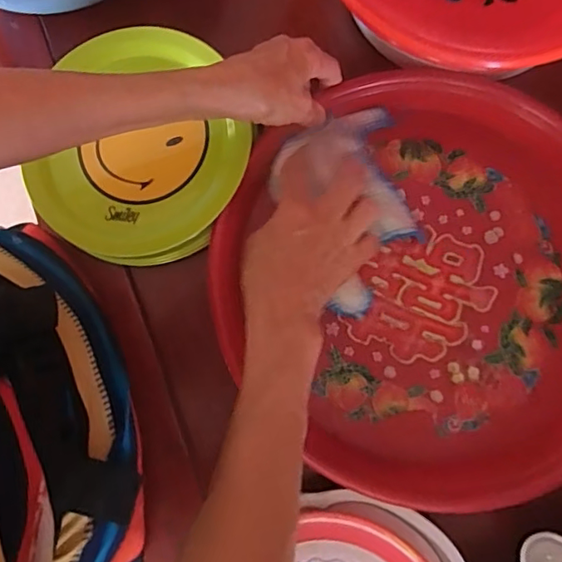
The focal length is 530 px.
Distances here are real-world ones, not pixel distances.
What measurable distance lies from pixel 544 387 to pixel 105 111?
15.01 inches

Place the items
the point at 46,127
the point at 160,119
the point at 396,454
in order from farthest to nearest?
the point at 396,454 > the point at 160,119 > the point at 46,127

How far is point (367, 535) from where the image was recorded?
1.370ft

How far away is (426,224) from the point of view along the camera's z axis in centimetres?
45.2

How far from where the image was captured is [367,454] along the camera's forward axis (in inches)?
17.16

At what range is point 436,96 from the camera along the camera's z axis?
43.9cm

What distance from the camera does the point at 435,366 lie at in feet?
1.48

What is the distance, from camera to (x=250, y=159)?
0.42 meters

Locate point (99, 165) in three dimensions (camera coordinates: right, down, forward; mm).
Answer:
(-155, -99, 422)

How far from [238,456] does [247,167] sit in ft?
0.69

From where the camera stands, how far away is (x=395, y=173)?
450mm

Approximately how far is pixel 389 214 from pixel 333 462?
0.629 feet

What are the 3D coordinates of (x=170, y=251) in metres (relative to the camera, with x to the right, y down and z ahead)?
(-0.092, -0.026, 0.424)

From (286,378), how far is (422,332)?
15.6 centimetres

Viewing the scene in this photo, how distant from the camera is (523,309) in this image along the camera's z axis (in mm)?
452

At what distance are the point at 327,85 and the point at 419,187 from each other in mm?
115

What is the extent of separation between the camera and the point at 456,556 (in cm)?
43.3

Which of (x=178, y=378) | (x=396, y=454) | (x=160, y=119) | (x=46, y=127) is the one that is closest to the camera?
(x=46, y=127)

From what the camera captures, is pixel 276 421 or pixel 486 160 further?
pixel 486 160

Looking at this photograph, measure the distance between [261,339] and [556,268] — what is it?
25.8 cm

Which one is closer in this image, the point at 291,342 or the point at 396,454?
the point at 291,342

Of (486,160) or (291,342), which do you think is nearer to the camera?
(291,342)

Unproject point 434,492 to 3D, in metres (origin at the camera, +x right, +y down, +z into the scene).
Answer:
(0.103, 0.143, 0.424)
